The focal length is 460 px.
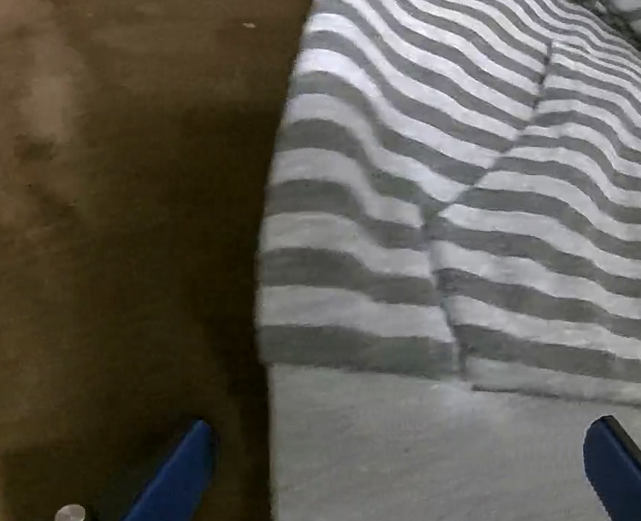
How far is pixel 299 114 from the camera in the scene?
120 mm

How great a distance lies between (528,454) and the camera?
103 mm

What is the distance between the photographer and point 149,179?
0.12 m

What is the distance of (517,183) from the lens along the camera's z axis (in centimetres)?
13.7

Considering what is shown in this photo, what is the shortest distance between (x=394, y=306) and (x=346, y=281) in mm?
13

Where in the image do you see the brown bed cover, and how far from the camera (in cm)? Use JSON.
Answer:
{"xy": [22, 138], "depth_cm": 11.0}

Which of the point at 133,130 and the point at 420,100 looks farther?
the point at 420,100

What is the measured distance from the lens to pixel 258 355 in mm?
111

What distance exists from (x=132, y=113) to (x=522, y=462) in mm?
145

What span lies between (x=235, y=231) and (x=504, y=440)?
0.09 metres

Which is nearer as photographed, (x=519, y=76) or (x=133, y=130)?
(x=133, y=130)

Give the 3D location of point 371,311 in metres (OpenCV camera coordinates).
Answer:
(0.012, 0.012, 0.105)

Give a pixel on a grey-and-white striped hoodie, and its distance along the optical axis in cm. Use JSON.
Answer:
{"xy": [541, 160], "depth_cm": 14.4}

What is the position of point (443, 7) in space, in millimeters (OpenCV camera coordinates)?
(47, -108, 165)

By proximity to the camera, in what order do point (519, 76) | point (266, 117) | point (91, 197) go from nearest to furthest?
1. point (91, 197)
2. point (266, 117)
3. point (519, 76)

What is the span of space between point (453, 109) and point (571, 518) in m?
0.13

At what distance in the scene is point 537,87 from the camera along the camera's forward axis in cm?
16.2

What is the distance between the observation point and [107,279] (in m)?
0.11

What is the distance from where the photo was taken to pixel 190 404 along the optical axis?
0.10 metres
